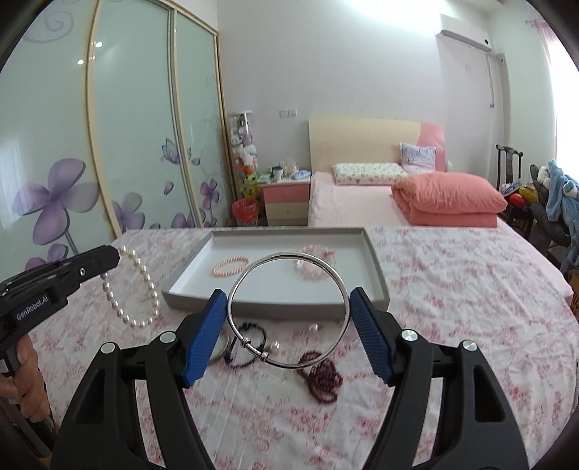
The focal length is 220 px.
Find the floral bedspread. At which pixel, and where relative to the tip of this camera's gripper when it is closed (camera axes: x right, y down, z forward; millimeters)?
(452, 307), offset (237, 70, 120)

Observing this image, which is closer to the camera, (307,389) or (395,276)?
(307,389)

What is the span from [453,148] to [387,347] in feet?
9.157

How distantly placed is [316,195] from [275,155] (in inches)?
34.33

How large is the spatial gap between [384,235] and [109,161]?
1.245 m

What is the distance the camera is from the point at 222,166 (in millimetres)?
2155

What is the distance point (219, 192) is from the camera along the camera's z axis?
2121 mm

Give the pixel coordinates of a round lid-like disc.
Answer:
(219, 347)

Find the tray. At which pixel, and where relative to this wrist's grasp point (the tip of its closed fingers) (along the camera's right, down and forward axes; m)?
[376, 267], offset (0.135, 0.015, 0.197)

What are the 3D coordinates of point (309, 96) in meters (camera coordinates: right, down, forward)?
(0.211, -1.388, 1.933)

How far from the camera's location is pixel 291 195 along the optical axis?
207.0 cm

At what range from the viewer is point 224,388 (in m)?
0.193

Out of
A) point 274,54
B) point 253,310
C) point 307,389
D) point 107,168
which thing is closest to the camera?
point 307,389

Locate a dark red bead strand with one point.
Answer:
(323, 376)

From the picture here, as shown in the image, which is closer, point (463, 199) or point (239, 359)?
point (239, 359)

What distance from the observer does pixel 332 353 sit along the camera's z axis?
0.227m

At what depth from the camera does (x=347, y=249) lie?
1.376 ft

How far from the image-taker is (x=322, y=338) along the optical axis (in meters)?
0.250

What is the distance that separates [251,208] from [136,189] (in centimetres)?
113.7

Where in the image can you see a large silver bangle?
(289,310)

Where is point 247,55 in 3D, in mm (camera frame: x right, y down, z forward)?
(-435, -1900, 1765)

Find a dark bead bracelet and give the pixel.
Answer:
(250, 342)

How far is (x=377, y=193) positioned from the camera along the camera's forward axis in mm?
1563
